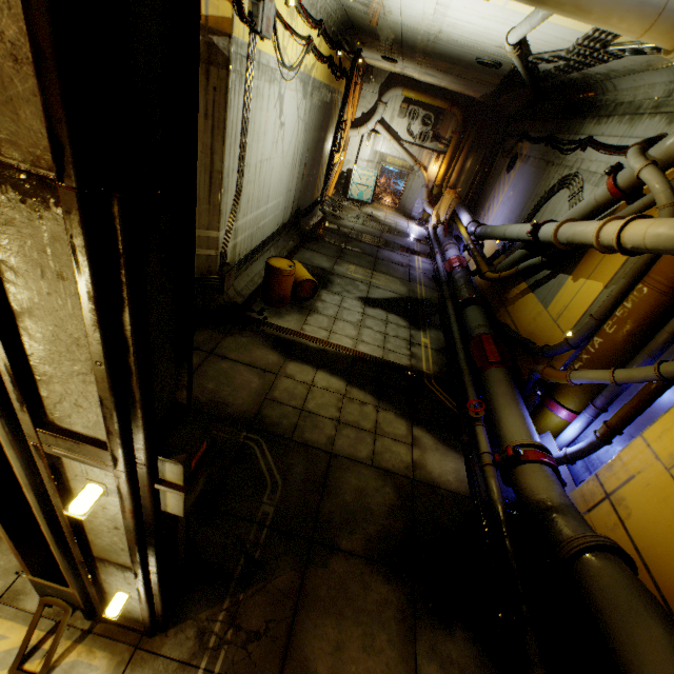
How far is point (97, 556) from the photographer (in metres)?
2.74

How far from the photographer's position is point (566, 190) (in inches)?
386

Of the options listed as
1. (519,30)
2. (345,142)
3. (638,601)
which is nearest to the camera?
(638,601)

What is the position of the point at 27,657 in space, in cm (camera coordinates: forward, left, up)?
(320, 293, -304)

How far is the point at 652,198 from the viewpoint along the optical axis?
19.9ft

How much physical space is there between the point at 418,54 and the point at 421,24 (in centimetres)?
437

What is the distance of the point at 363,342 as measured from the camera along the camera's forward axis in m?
9.02

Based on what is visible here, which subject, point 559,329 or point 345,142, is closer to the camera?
point 559,329

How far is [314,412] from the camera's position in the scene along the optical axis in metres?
6.59

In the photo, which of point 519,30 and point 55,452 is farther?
point 519,30

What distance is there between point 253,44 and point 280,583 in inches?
343

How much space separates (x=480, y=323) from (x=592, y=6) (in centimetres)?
704

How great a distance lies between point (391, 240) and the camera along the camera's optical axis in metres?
17.4

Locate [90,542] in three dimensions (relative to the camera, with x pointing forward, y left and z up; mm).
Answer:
(2617, 1918, -1599)

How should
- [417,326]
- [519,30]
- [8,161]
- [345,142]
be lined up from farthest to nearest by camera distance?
1. [345,142]
2. [417,326]
3. [519,30]
4. [8,161]

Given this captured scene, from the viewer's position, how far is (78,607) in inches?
128

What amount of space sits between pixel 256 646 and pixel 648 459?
5931mm

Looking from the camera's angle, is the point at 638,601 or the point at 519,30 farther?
the point at 519,30

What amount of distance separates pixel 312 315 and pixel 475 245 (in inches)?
311

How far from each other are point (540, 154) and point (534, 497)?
485 inches

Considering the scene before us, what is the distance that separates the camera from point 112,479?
2045 millimetres

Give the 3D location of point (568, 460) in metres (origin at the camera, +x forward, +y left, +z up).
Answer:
(6.48, -4.44, -2.38)

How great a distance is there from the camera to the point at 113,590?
122 inches
